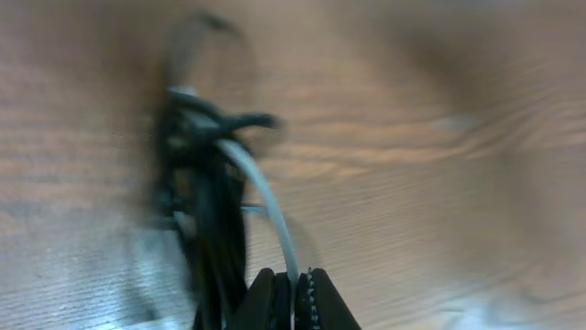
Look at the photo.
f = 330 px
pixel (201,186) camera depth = 26 centimetres.
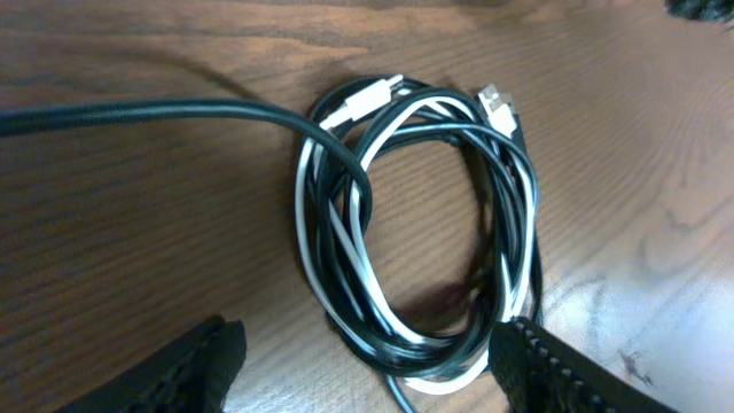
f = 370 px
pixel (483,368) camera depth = 16 centimetres.
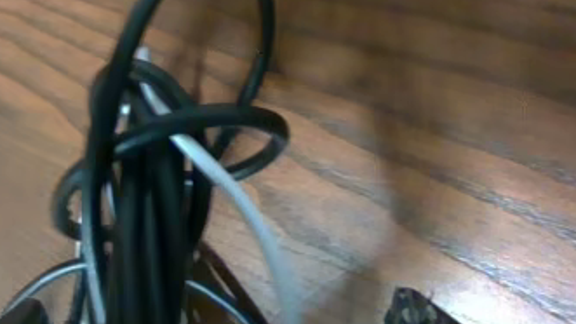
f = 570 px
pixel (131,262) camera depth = 10 centimetres.
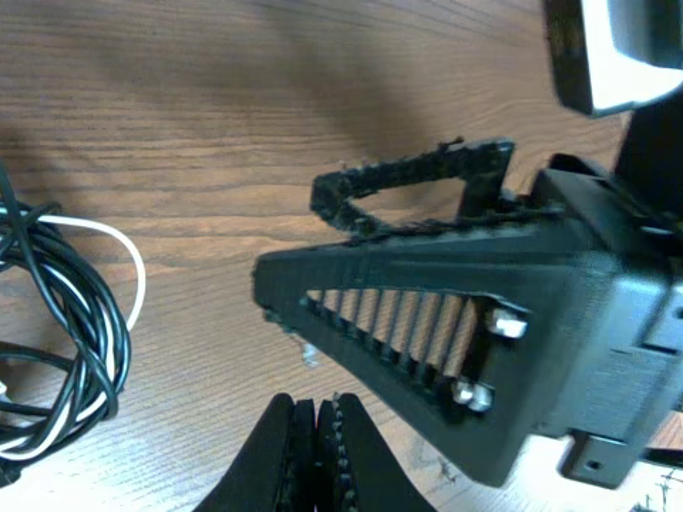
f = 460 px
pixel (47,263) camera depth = 19 centimetres.
